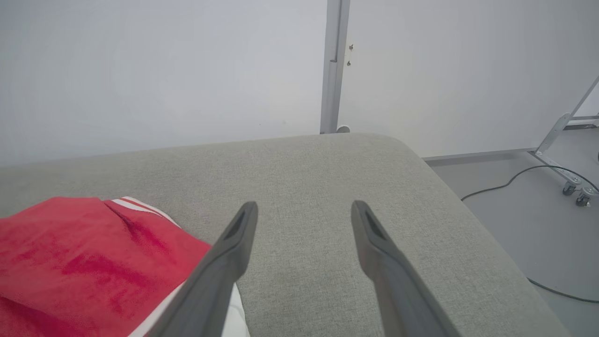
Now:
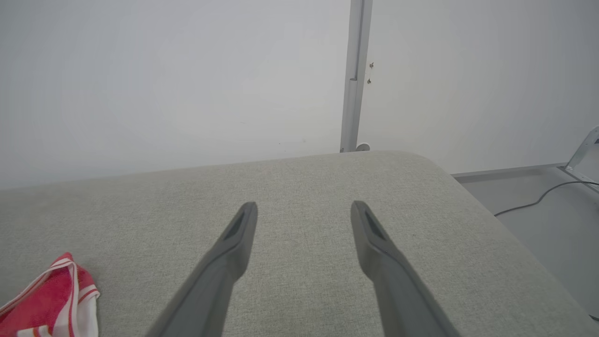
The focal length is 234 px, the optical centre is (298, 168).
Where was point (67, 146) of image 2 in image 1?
[43, 125]
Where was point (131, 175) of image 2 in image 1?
[110, 155]
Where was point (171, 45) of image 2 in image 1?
[146, 22]
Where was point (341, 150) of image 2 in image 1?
[322, 132]
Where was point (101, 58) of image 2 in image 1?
[75, 35]
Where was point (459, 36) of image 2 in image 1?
[438, 21]
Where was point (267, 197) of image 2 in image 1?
[243, 175]
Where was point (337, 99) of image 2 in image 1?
[317, 82]
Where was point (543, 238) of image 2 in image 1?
[507, 217]
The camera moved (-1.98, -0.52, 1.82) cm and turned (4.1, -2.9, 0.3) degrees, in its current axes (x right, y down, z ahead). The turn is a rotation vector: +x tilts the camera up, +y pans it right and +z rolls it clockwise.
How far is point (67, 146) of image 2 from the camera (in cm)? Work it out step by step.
Same point in image 1: (43, 125)
Lens distortion: too large to triangulate
Depth by eye ≈ 54.1 cm
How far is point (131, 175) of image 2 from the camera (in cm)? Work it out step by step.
Same point in image 1: (110, 155)
Lens distortion: small
Corrected for the turn = (110, 155) rotated by (-4.1, 2.9, -0.3) degrees = (129, 173)
Shift in x = 129 - 131 = -2 px, too small to triangulate
Depth by eye ≈ 43.4 cm
